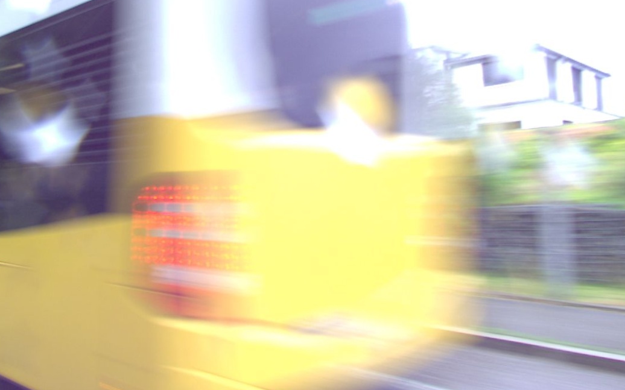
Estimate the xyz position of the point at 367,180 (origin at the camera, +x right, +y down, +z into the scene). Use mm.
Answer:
(182, -46, 2001)

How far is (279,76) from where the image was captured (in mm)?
2275

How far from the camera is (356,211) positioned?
2.06m

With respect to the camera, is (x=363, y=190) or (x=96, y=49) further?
(x=96, y=49)

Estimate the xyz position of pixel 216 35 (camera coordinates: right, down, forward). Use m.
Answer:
(-0.39, -0.63, 2.42)

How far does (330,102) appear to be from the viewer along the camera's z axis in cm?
213

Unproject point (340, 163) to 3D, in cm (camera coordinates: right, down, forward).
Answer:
(10, -10, 207)

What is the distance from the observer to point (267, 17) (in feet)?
7.54

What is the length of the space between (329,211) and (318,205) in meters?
0.07

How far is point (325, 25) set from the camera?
2019 millimetres

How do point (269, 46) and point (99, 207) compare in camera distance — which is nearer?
point (269, 46)

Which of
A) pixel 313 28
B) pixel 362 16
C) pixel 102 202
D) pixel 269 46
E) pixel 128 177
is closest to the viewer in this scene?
pixel 362 16

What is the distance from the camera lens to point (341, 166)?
2.02m

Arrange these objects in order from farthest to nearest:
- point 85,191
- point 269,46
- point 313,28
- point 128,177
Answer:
point 85,191
point 128,177
point 269,46
point 313,28

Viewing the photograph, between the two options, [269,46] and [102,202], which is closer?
[269,46]

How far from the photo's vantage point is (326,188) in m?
2.14

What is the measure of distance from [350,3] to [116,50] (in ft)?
4.66

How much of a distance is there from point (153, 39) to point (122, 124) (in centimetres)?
46

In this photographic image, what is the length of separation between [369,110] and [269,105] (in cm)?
57

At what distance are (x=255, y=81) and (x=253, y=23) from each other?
47 cm

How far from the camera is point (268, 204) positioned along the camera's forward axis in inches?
87.0

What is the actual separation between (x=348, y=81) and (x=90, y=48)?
1.56m

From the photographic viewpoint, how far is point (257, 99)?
2.25 meters
